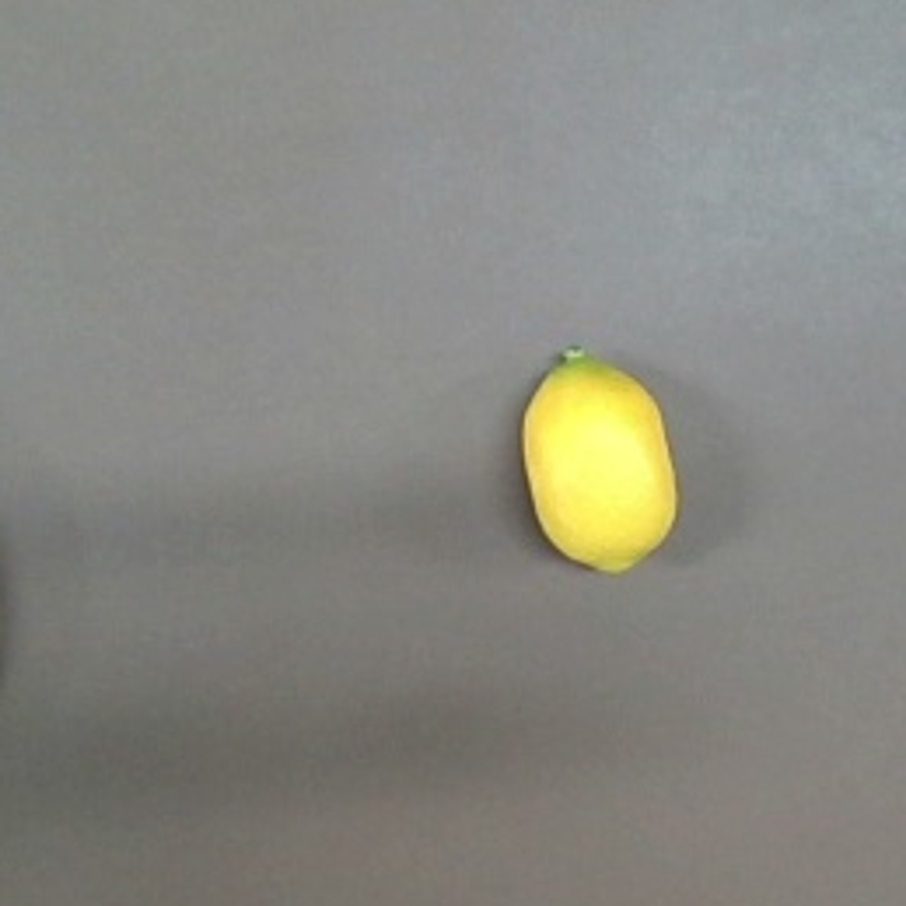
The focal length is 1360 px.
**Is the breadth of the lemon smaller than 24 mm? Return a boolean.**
false

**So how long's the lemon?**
The length of the lemon is about 94 mm.

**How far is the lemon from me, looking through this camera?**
The camera is separated from the lemon by 532 mm.

